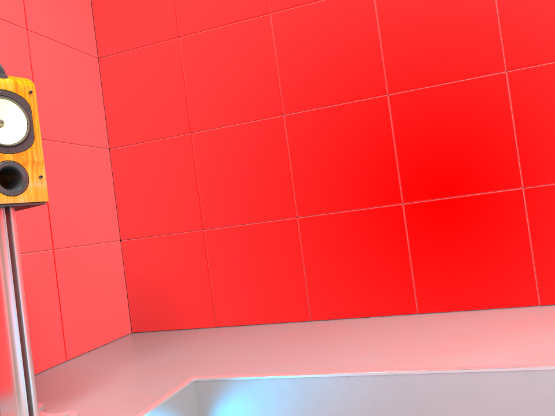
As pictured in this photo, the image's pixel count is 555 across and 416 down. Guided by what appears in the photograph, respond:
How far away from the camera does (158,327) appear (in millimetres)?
2711

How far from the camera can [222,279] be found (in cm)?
259

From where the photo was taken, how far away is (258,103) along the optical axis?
2.51 m

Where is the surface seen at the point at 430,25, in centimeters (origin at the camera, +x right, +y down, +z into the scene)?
(68, -81, 226)

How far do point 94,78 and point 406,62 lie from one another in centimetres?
162

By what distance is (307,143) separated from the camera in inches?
96.0

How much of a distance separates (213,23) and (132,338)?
1646 mm

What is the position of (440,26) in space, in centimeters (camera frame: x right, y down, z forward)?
(71, -80, 224)

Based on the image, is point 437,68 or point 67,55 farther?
point 67,55

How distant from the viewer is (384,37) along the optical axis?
2317 millimetres

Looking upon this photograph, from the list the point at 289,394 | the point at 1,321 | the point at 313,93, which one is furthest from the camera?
the point at 313,93

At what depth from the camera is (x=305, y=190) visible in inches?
96.3

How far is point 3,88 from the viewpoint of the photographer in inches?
56.8

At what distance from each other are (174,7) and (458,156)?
1.60 metres

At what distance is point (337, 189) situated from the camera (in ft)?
7.87

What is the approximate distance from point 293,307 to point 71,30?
1787 mm

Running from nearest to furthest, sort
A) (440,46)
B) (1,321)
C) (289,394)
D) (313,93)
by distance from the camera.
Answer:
(1,321)
(289,394)
(440,46)
(313,93)

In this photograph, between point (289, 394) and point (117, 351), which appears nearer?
point (289, 394)

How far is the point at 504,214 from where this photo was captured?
218cm

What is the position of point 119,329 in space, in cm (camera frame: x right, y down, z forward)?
(-82, 63, 267)

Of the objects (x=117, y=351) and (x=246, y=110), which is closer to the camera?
(x=117, y=351)

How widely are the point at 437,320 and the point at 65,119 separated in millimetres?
1945

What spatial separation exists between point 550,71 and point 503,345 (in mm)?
1173
